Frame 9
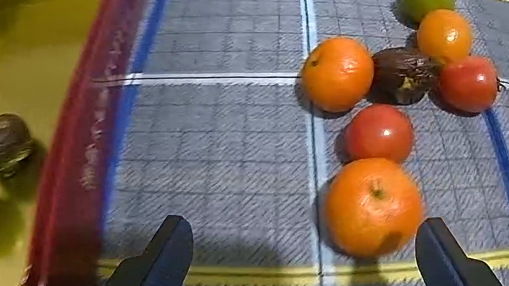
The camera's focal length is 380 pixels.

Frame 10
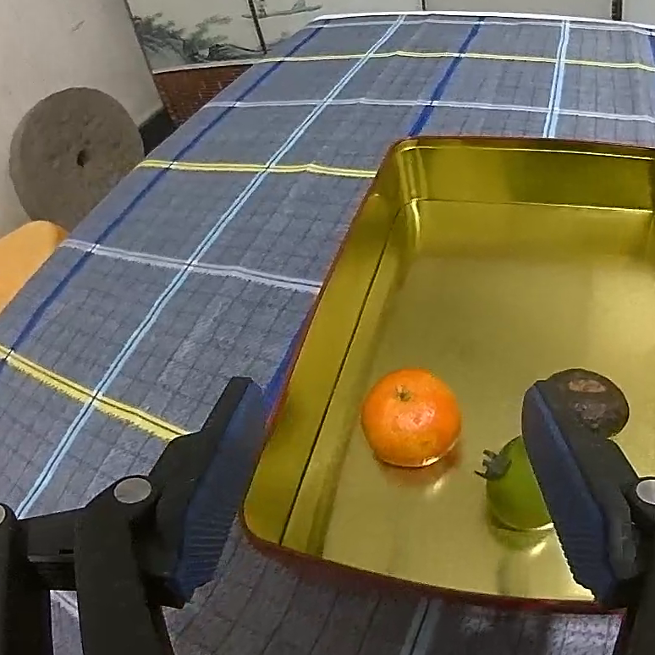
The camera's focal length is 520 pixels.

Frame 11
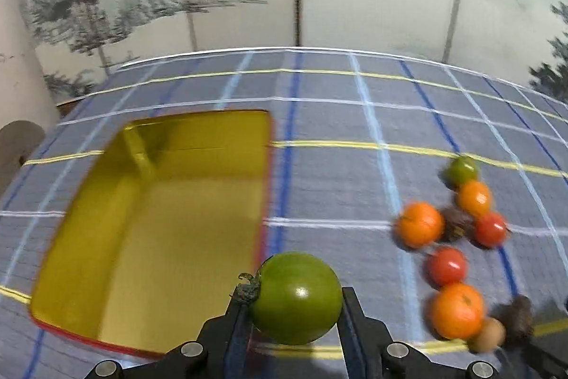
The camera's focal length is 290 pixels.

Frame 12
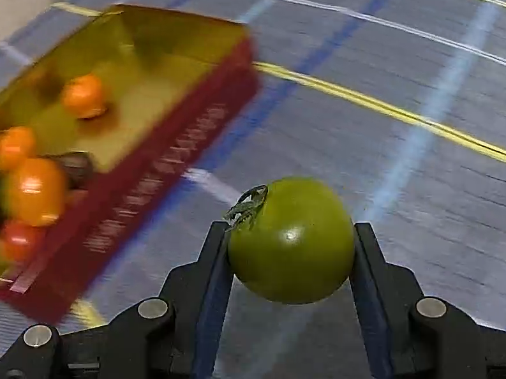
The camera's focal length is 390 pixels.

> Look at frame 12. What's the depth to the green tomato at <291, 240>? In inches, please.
3.8 in
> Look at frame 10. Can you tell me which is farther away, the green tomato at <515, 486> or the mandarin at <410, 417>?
the mandarin
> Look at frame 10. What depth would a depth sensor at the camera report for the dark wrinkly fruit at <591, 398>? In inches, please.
7.3 in
